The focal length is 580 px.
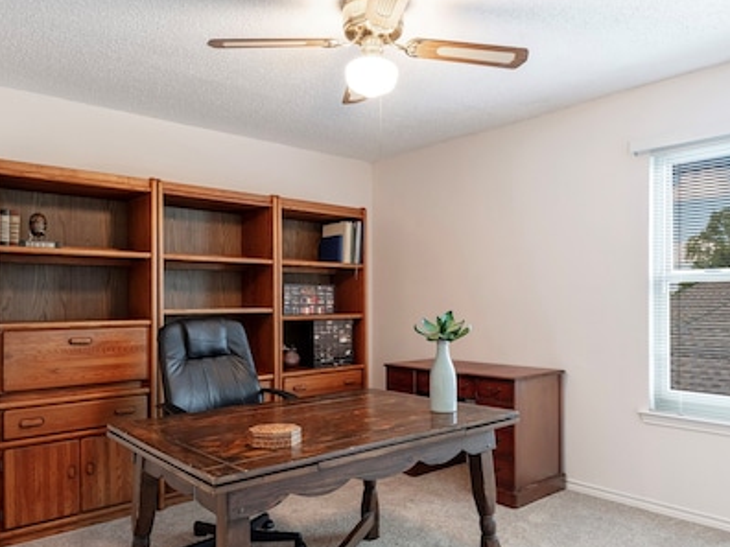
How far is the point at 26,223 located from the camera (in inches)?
128

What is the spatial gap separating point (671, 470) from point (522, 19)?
2.43 meters

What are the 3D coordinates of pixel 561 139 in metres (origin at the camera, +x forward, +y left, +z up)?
(3.68, -1.23, 0.83)

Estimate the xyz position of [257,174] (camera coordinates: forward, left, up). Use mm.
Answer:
(4293, 790, 721)

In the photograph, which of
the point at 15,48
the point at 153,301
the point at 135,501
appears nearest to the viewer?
the point at 135,501

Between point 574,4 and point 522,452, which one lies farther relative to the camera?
point 522,452

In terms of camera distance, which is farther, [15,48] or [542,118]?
[542,118]

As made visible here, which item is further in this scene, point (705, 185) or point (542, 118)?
point (542, 118)

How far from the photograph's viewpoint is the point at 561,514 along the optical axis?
3077 millimetres

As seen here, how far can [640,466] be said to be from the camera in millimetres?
3214

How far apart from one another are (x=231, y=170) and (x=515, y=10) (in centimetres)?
235

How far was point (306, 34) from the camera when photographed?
8.75 ft

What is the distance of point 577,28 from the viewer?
8.50 ft

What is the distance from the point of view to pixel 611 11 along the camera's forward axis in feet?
8.02

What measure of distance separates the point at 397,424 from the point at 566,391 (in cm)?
190

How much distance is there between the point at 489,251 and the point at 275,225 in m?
1.49

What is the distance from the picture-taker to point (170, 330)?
110 inches

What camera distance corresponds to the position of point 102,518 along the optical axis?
300 centimetres

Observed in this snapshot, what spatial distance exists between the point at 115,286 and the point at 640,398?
3166 millimetres

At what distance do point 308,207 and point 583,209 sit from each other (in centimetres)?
178

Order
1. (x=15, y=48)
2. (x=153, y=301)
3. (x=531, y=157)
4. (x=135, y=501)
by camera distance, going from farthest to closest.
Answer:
(x=531, y=157), (x=153, y=301), (x=15, y=48), (x=135, y=501)

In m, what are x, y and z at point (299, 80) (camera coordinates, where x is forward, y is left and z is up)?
(3.16, 0.35, 1.03)

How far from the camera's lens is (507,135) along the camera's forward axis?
13.1 ft
